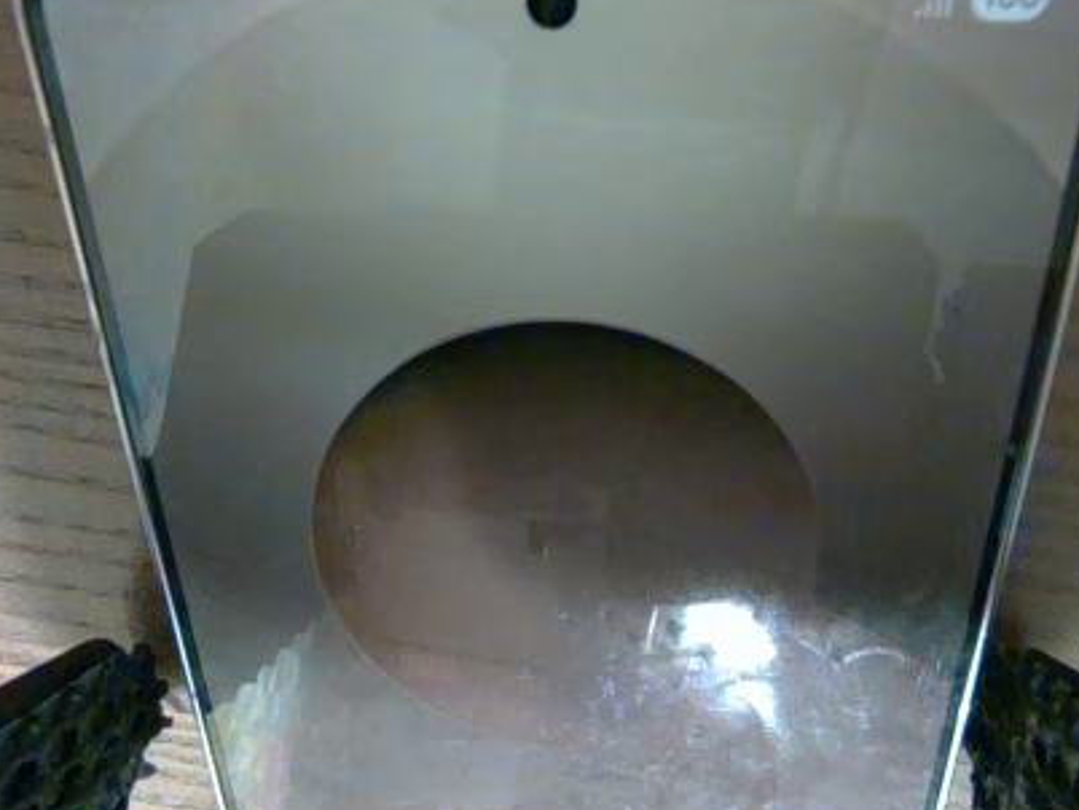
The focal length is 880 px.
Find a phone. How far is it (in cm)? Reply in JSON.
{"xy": [578, 202], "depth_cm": 6.5}
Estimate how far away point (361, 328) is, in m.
0.070
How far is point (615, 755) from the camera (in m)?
0.089
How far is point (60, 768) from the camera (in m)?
0.082
